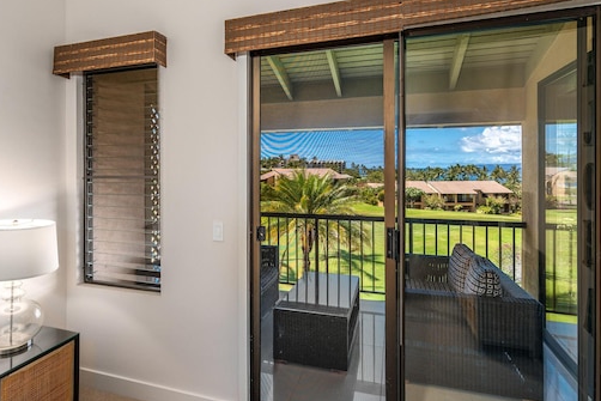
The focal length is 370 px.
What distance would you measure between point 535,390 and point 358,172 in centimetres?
128

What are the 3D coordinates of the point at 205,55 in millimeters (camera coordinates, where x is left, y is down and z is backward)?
(580, -881, -2129)

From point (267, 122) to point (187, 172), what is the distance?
23.3 inches

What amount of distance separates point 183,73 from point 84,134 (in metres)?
0.94

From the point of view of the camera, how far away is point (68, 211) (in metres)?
2.48

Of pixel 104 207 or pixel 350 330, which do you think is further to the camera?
pixel 104 207

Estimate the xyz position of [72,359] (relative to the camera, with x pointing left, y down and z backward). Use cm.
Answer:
(129, 89, -201)

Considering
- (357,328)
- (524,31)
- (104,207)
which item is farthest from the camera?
(104,207)

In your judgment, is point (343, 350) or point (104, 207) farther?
point (104, 207)

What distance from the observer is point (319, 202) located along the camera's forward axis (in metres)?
2.08

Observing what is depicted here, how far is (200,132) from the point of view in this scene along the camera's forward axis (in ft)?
7.09

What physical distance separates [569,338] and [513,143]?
0.90 meters

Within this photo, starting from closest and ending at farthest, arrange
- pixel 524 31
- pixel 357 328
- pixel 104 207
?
pixel 524 31 < pixel 357 328 < pixel 104 207

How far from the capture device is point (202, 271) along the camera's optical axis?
222 centimetres

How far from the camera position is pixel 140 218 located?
2.43m

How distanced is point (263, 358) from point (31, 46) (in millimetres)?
2452

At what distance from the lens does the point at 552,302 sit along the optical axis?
176cm

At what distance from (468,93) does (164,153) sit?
1.73 metres

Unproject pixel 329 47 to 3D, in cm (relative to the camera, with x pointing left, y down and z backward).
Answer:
(-16, -85, -199)

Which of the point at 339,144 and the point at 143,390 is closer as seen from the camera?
the point at 339,144

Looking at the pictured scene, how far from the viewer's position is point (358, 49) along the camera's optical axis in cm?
195

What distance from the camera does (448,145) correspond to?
1.83 meters

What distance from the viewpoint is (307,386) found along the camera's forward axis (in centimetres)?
217
